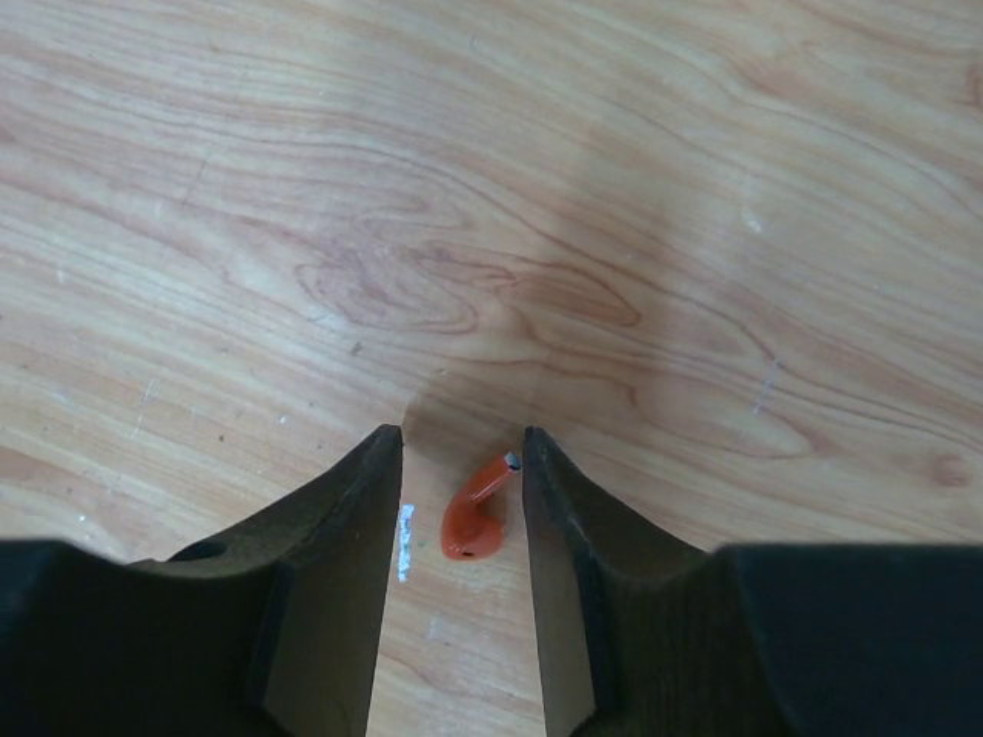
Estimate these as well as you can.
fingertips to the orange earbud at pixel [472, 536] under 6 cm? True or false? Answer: True.
